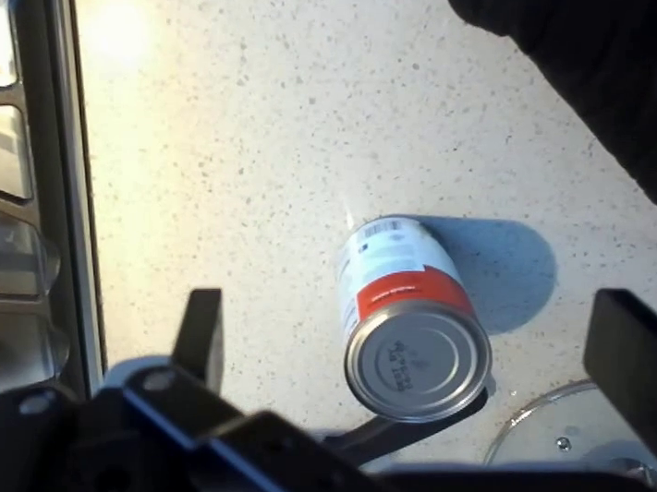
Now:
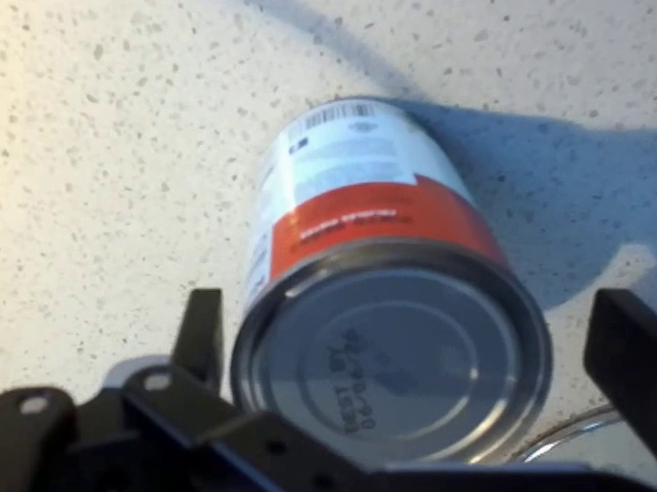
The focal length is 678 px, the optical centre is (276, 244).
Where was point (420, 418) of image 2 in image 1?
[433, 381]
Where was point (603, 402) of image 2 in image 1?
[561, 385]
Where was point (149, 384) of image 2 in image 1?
on the gripper
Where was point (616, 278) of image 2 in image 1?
[554, 306]
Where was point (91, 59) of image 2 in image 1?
[244, 204]
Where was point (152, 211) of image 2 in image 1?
[276, 284]
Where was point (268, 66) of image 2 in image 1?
[341, 202]
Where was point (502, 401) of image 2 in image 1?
[471, 373]
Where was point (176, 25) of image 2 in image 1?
[291, 184]
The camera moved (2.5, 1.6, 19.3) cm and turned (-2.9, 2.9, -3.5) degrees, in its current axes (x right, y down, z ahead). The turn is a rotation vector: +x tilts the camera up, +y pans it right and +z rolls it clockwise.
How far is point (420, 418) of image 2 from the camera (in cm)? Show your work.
Same point in image 1: (433, 381)
Lens distortion: small
Corrected for the turn = (433, 381) rotated by (2.9, -2.9, 3.5) degrees = (389, 353)
Parallax in y = 353 - 418 = -65 px
Pixels from centre = 353 - 244 = 109 px
Depth = (focal length × move down - pixels from centre × move ahead) / parallax = (678 × 1.6 - 109 × 19.3) / (-65) = (1084.8 - 2103.7) / (-65) = -1018.9 / (-65) = 15.7 cm
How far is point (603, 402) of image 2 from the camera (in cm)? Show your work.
Same point in image 1: (561, 385)
Lens distortion: small
Corrected for the turn = (561, 385) rotated by (2.9, -2.9, 3.5) degrees = (511, 363)
Parallax in x = 511 - 603 = -92 px
Pixels from centre = 511 - 276 = 235 px
Depth = (focal length × move right - pixels from centre × move ahead) / parallax = (678 × 2.5 - 235 × 19.3) / (-92) = (1695 - 4535.5) / (-92) = -2840.5 / (-92) = 30.9 cm
